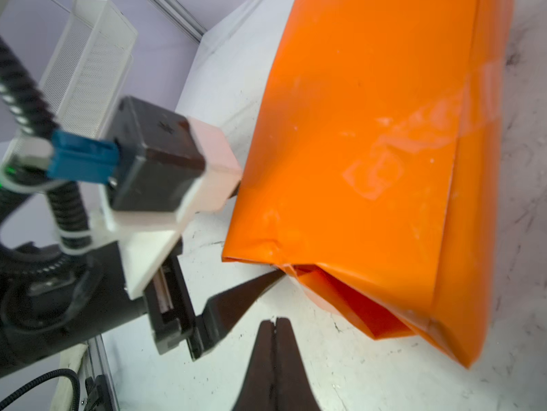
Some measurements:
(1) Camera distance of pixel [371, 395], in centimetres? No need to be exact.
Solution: 15 cm
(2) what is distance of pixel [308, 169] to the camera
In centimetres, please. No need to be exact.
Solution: 12 cm
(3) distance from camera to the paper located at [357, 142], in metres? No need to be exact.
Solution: 0.10 m
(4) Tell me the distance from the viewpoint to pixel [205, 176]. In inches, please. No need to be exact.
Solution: 4 in
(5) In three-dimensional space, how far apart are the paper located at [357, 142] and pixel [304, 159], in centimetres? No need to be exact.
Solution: 3 cm
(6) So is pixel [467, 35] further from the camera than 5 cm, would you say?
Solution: Yes
